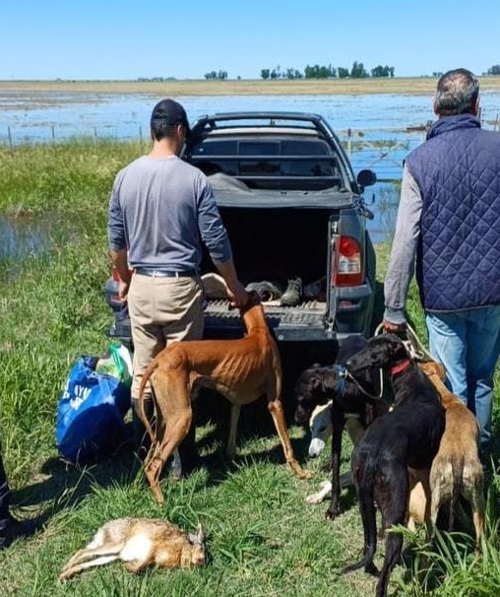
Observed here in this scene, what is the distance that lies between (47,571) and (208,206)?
6.17ft

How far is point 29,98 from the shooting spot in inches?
2764

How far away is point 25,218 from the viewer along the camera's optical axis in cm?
1254

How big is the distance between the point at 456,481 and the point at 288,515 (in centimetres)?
102

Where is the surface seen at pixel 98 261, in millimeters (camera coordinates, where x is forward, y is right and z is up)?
(7901, -1731, 423)

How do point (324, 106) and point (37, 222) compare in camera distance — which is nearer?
point (37, 222)

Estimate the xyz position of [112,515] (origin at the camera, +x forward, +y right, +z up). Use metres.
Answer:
(3.44, -0.69, -1.08)

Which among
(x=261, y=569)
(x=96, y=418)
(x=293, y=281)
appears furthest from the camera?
(x=293, y=281)

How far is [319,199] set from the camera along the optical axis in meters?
4.37

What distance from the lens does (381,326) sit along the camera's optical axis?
11.7 feet

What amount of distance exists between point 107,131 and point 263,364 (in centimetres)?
2613

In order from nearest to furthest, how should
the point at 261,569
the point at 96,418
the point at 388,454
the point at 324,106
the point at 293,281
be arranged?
the point at 388,454 < the point at 261,569 < the point at 96,418 < the point at 293,281 < the point at 324,106

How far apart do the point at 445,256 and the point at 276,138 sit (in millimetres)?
3299

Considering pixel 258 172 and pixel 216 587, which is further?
pixel 258 172

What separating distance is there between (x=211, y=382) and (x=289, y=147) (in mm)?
3052

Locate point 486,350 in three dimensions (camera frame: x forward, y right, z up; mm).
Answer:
(3468, 1149, -252)

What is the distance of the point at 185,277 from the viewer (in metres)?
3.67

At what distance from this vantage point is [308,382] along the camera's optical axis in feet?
10.7

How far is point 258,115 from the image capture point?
5.72 m

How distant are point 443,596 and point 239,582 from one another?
86 cm

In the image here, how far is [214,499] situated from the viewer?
3671mm

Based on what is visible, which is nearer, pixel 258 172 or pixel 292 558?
pixel 292 558

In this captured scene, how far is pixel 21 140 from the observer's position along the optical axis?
894 inches
